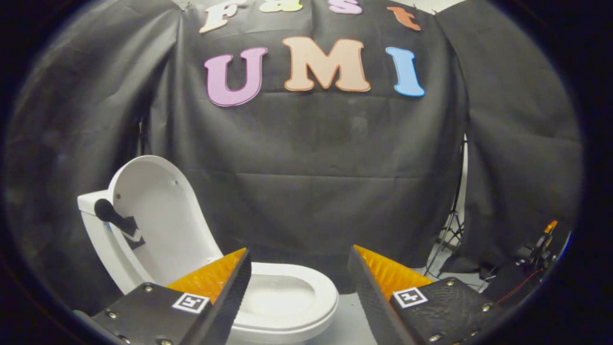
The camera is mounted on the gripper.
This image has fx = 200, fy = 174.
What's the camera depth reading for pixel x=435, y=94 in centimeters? 72.6
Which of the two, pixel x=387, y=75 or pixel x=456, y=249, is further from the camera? pixel x=456, y=249
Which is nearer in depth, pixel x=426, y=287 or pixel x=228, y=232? pixel x=426, y=287
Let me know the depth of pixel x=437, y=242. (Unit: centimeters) 97.1
